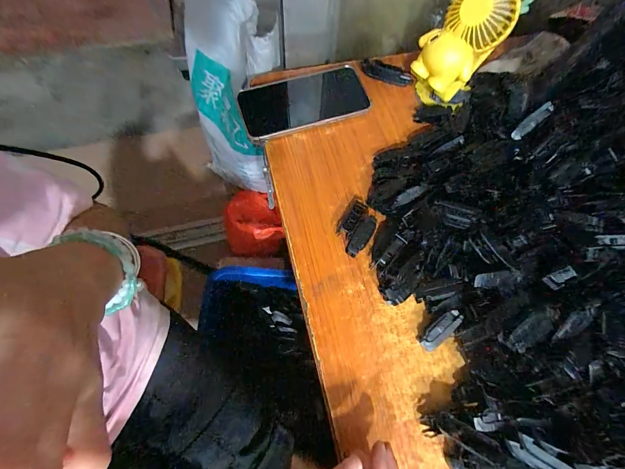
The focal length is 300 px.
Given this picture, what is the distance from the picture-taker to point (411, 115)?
412 mm

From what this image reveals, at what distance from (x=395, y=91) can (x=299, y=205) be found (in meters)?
0.226

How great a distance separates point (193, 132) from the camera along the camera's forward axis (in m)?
1.052

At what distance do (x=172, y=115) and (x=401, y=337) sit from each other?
1124 millimetres

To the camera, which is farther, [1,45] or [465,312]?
[1,45]

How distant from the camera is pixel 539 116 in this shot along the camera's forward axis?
1.118ft

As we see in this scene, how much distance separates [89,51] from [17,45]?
0.291 m

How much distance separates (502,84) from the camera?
39.5cm

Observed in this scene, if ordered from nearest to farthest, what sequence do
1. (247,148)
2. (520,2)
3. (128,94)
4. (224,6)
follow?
(520,2) → (224,6) → (247,148) → (128,94)

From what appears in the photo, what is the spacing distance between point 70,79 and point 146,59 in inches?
12.46

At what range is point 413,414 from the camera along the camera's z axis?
0.929 feet

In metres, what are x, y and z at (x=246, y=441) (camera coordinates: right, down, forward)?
(-0.090, 0.282, 0.413)

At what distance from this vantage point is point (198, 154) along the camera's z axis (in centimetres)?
105.3

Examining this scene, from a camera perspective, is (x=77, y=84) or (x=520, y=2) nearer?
(x=520, y=2)

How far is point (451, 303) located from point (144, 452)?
0.405 m

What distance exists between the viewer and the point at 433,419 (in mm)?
278

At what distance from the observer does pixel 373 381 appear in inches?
11.53

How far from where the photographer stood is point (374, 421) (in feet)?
0.911

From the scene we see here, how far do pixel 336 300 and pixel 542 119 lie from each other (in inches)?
11.98

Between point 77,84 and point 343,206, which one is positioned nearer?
point 343,206

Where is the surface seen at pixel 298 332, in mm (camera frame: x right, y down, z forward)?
(-31, 212, 656)

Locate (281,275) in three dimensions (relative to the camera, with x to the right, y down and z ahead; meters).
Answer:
(-0.063, 0.083, 0.611)

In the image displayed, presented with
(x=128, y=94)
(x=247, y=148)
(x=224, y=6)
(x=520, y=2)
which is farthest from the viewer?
(x=128, y=94)
